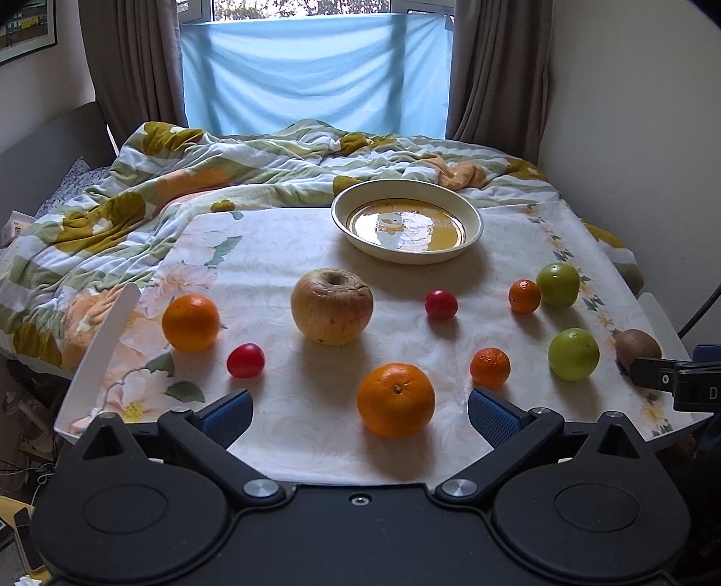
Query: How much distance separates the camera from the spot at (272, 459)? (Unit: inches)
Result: 9 in
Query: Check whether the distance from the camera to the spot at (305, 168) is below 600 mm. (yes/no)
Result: no
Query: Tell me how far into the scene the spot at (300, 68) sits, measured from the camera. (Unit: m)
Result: 1.23 m
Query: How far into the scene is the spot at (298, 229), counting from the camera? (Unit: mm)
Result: 439 mm
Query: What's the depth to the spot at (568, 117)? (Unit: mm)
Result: 963 mm
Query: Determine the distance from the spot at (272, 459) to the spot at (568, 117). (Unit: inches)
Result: 57 in
